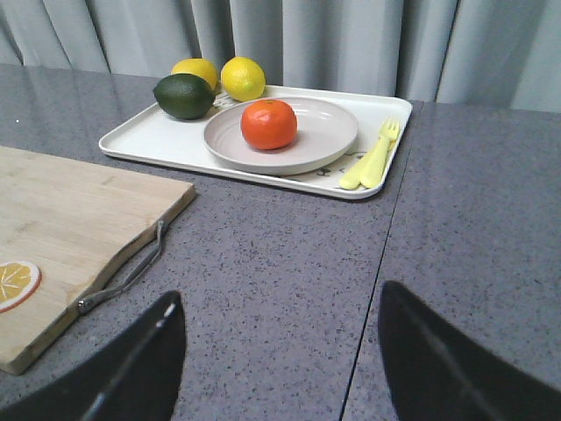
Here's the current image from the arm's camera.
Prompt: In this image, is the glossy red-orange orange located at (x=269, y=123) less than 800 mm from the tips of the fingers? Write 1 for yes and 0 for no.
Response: 1

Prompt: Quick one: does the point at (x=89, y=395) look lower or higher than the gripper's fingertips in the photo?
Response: lower

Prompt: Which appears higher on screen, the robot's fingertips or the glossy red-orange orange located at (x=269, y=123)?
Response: the glossy red-orange orange located at (x=269, y=123)

